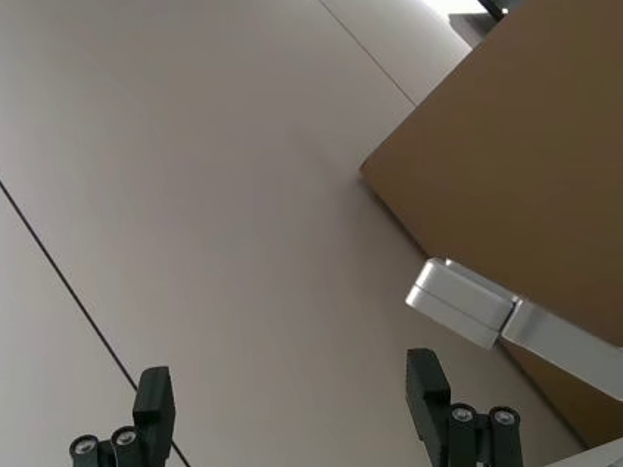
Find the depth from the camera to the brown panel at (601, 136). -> Roughly 76.6 centimeters from the viewpoint.
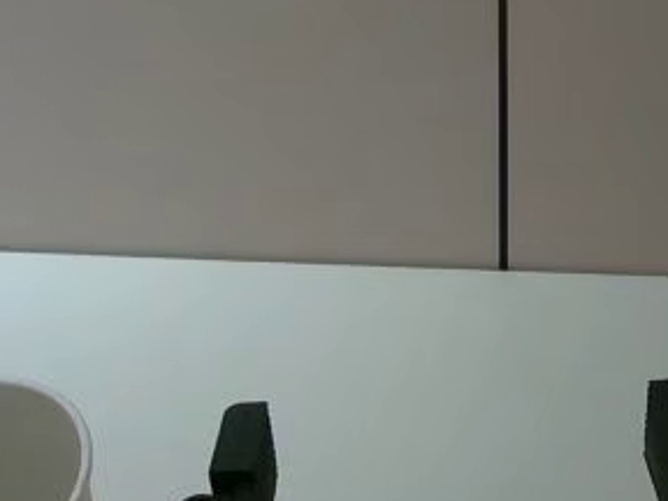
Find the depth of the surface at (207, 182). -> Roughly 50.8 centimeters from the viewpoint.
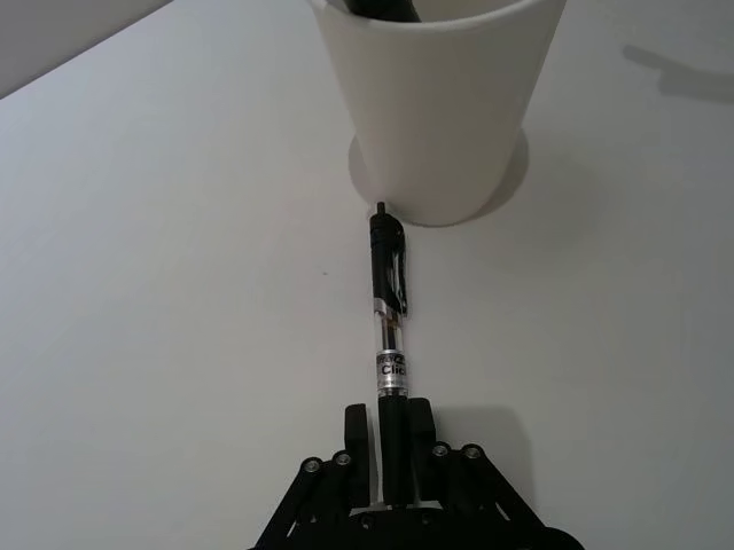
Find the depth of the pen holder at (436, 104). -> Roughly 13.6 centimeters from the viewpoint.
